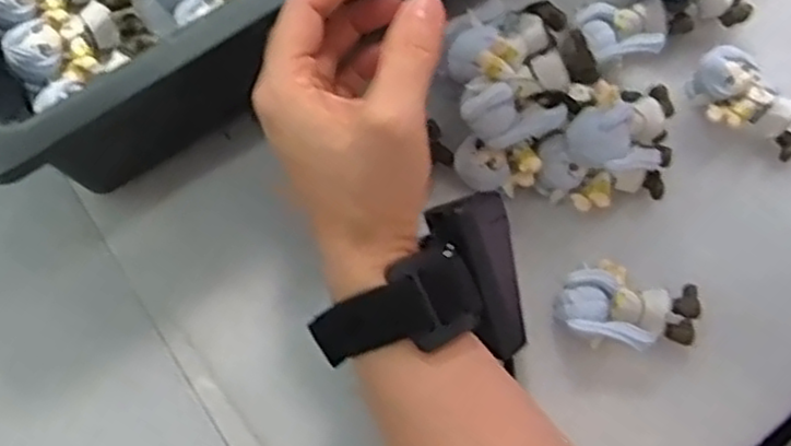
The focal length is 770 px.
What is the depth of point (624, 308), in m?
0.337
